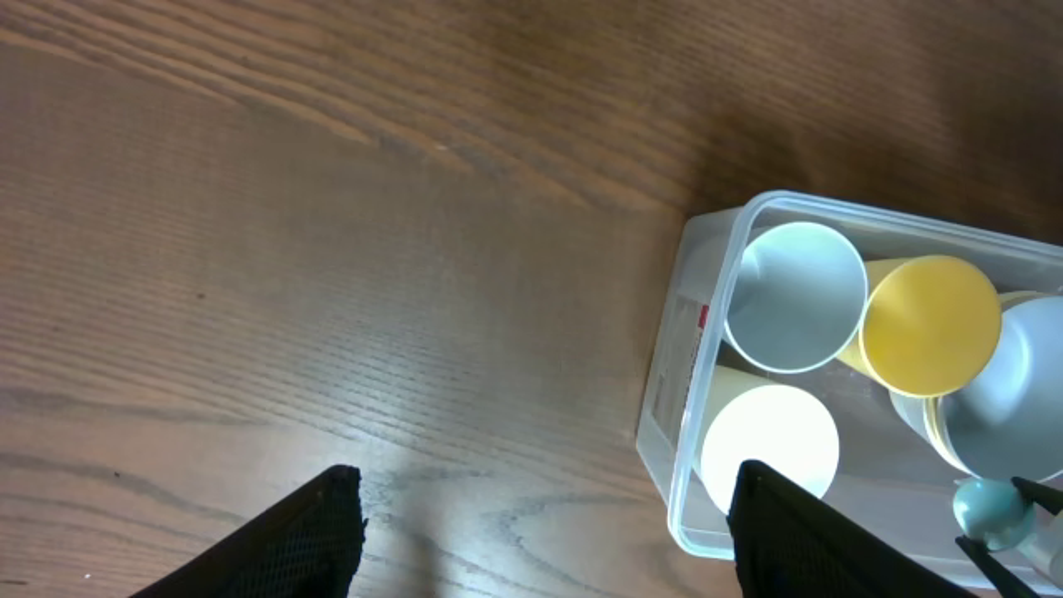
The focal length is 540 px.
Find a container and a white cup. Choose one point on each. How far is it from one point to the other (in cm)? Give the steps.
Container: pixel (891, 490), depth ≈ 39.4 cm
White cup: pixel (799, 299), depth ≈ 31.0 cm
Difference across the image ≈ 17.9 cm
Depth difference = 39.4 - 31.0 = 8.4 cm
Straight-line distance = √(difference across the image² + depth difference²) = √(17.9² + 8.4²) = 19.8 cm
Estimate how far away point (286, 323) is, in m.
0.326
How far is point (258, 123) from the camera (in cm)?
30.7
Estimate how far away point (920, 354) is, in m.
0.285
